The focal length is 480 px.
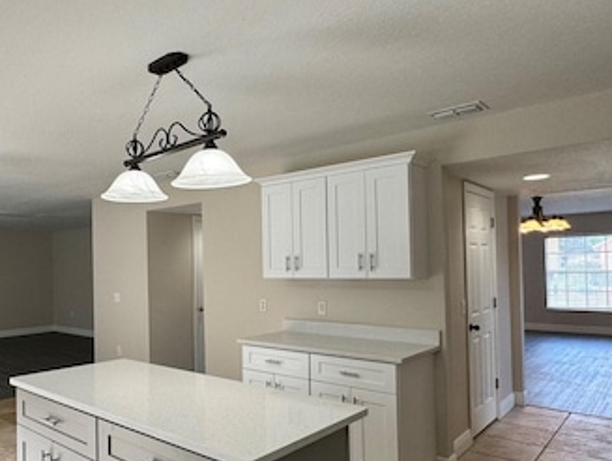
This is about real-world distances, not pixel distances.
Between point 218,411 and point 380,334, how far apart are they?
222cm

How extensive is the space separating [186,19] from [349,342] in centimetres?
267

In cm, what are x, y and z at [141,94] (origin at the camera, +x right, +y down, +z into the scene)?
(-96, -77, 269)

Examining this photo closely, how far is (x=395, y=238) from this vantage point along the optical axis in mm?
3530

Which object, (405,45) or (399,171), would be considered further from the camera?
(399,171)

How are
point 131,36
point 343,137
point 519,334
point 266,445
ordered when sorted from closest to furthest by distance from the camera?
point 266,445
point 131,36
point 343,137
point 519,334

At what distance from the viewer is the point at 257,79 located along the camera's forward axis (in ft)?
8.63

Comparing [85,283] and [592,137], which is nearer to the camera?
[592,137]

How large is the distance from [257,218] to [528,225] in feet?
15.5

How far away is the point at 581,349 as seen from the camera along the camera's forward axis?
926 centimetres

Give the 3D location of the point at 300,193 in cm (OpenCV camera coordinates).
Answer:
(-8, -28, 392)

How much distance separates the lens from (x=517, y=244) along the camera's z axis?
18.3 feet

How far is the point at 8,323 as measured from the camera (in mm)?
9838

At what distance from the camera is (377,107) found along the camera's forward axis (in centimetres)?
331

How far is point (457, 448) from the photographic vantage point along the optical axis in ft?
12.9

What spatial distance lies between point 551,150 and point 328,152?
5.19 feet

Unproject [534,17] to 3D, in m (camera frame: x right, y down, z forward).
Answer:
(0.90, -0.86, 2.29)

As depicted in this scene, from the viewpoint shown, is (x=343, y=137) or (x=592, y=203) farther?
(x=592, y=203)

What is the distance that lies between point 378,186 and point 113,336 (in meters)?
4.30

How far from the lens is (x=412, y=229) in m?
3.52

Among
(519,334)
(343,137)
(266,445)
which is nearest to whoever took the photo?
(266,445)

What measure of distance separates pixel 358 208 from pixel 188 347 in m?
3.58

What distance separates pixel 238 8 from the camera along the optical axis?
1.91 metres
